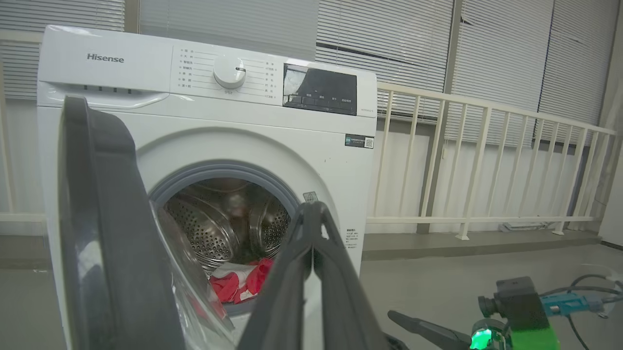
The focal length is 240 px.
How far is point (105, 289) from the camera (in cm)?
8.7
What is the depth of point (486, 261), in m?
1.519
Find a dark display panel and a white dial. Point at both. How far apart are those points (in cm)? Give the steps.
Dark display panel: pixel (319, 89), depth ≈ 45.2 cm
White dial: pixel (229, 72), depth ≈ 39.6 cm
Gap in the image plane ≈ 15.6 cm
Depth gap = 45.2 - 39.6 = 5.6 cm
Distance = sqrt(gap in the image plane^2 + depth gap^2) = sqrt(15.6^2 + 5.6^2) = 16.6 cm
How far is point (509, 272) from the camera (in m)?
1.377
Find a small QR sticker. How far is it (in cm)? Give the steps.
Pixel: (358, 140)
Opposite edges: (345, 139), (373, 142)
Size in the image = sqrt((373 - 345)^2 + (142 - 139)^2) = 28 px
True size ≈ 6.2 cm
Distance = focal length * true size / size in the image = 240 * 6.2 / 28 = 53.1 cm
